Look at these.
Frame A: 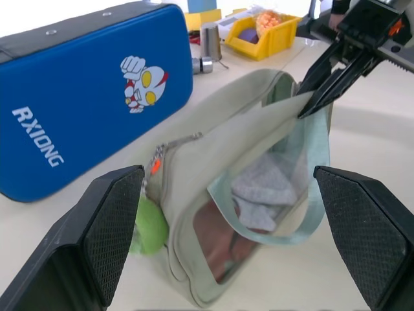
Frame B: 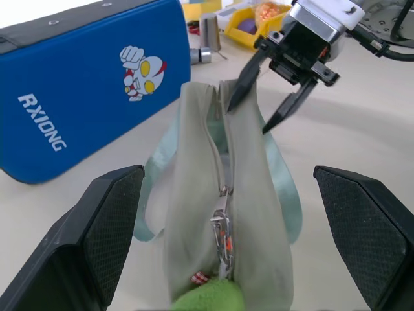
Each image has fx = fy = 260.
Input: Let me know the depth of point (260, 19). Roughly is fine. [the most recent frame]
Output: 639 millimeters
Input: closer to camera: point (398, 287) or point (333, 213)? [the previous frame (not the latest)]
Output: Point (398, 287)
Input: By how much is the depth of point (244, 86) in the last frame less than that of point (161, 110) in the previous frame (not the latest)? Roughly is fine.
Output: 221 millimeters
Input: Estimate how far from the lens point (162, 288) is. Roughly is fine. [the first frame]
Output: 257 millimeters
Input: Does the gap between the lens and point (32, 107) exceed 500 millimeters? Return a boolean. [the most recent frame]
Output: False
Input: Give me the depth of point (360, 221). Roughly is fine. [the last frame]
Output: 73 millimeters
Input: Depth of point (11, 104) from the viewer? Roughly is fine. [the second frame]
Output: 300 millimeters
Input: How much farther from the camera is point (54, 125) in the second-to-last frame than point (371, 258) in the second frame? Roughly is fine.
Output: 255 millimeters
